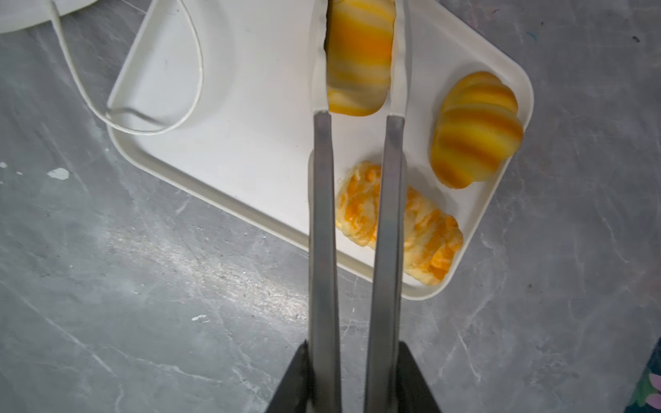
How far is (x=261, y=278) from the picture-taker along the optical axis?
0.791ft

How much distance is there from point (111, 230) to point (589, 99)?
452mm

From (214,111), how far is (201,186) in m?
0.057

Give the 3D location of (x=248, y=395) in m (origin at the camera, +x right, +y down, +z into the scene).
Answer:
(-0.074, 0.162, 0.252)

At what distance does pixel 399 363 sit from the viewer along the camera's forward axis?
81 mm

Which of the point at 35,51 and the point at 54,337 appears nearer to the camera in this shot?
the point at 35,51

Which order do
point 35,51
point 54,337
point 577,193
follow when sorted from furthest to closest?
point 577,193 → point 54,337 → point 35,51

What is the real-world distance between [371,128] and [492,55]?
12.6 cm

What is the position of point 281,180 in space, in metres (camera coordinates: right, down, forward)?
(-0.040, -0.021, 0.230)

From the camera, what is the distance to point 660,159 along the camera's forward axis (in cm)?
26.5

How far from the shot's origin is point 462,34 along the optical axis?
0.225m

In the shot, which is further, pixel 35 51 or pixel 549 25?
pixel 549 25

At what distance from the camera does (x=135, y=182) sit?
0.734ft

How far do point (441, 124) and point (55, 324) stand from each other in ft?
1.138

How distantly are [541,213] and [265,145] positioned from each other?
0.276 m

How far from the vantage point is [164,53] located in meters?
0.212

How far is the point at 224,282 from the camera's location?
0.239 metres

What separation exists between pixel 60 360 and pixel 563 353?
1.579 feet

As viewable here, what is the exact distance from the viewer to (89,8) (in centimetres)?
20.7

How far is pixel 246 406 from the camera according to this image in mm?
253

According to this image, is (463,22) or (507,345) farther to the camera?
(507,345)

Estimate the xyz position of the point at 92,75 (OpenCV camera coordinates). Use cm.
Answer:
(-17.6, -9.2, 21.2)

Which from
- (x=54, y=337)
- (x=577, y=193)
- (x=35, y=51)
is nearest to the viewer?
(x=35, y=51)
